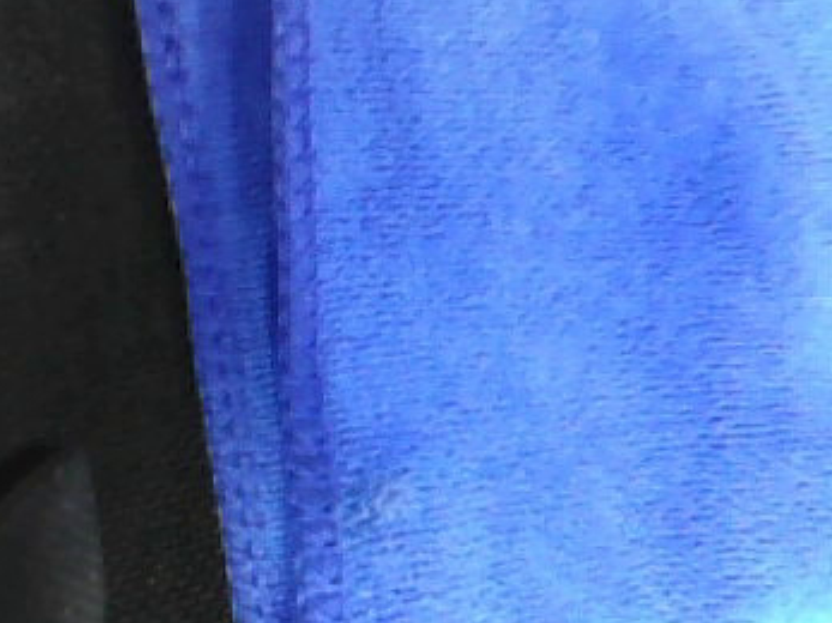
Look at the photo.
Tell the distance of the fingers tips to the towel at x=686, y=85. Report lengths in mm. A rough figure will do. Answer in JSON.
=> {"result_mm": 66}
